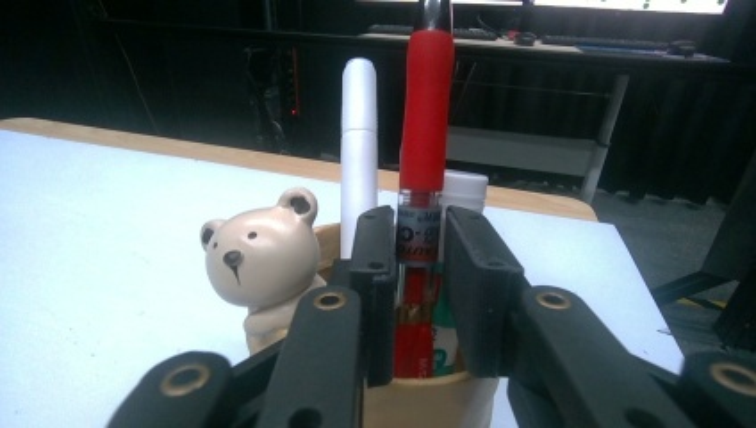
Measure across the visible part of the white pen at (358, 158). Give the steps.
Actual size ≈ 1.2 cm
Endpoints: (341, 158), (377, 158)
Apparent size = 377 − 341 = 36 px
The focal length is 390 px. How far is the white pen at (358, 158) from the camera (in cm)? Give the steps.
Depth = focal length × actual size ÷ apparent size = 390 × 1.2 ÷ 36 = 13.0 cm
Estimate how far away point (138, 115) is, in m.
1.26
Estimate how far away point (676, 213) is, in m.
1.87
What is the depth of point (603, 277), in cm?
24.9
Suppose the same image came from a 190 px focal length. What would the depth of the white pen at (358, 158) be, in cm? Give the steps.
Depth = focal length × actual size ÷ apparent size = 190 × 1.2 ÷ 36 = 6.3 cm
